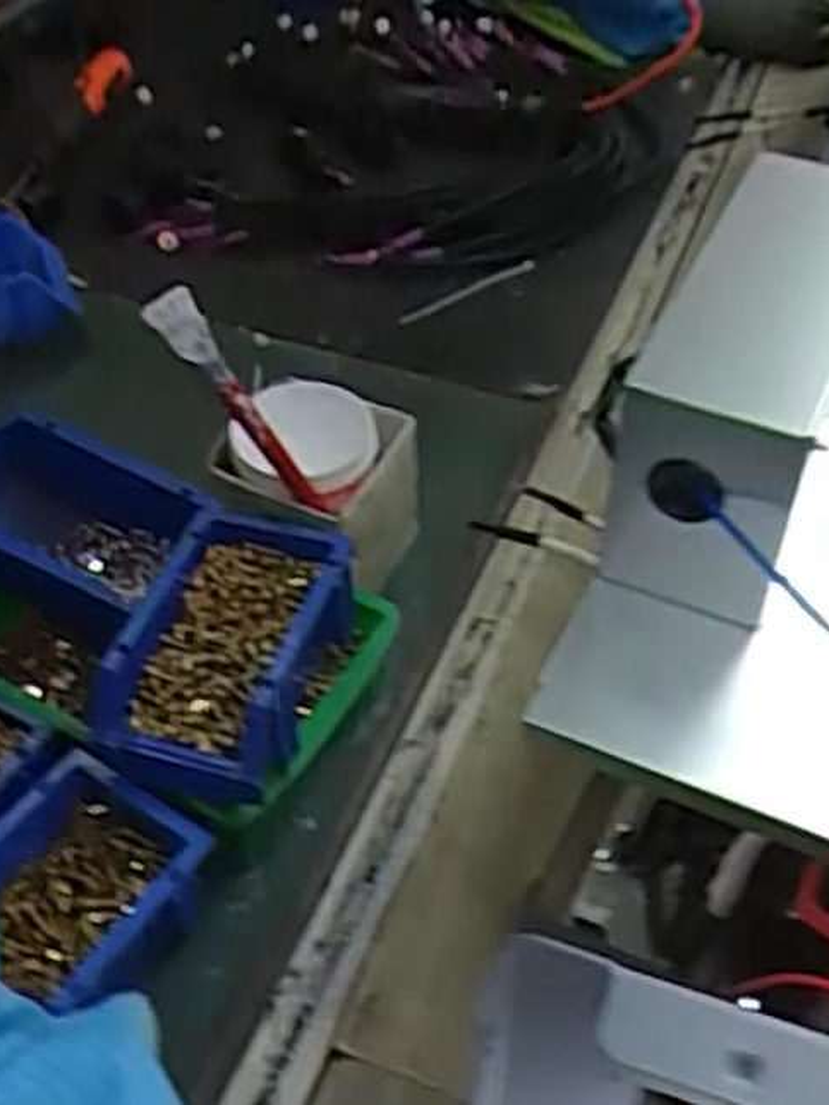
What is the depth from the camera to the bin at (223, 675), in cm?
73.0
